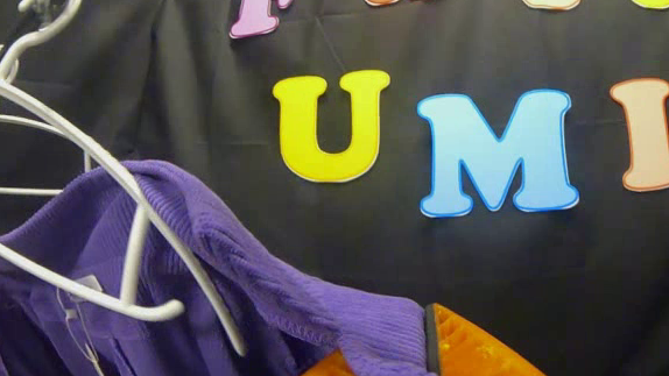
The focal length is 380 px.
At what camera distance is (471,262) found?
917 mm

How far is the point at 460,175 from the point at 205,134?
32.94 inches

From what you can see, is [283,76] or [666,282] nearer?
[666,282]

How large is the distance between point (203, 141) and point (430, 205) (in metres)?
0.774

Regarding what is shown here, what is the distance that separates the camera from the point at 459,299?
932 millimetres

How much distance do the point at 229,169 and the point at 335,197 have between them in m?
0.371

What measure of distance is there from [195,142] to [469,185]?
0.881 metres

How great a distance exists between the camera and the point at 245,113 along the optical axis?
3.847ft

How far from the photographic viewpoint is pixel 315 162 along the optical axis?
3.563 feet

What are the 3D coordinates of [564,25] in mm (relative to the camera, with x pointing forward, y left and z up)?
(787, -619, 502)

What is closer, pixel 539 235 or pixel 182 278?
pixel 182 278

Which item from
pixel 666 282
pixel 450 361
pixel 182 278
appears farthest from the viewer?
pixel 666 282

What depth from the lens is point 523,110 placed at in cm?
84.6

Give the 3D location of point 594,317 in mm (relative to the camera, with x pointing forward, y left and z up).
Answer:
(791, -673, -441)

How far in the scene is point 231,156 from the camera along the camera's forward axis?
3.873 ft

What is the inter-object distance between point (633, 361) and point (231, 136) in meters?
1.509

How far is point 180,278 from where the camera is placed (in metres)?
0.182

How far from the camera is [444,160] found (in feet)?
3.066

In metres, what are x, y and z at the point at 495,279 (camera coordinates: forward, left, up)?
(0.893, -0.407, -0.289)

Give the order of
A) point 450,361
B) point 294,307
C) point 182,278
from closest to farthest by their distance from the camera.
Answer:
point 450,361
point 294,307
point 182,278

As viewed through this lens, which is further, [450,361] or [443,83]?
[443,83]

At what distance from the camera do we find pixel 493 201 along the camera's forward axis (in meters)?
0.889

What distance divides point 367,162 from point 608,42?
78.7cm
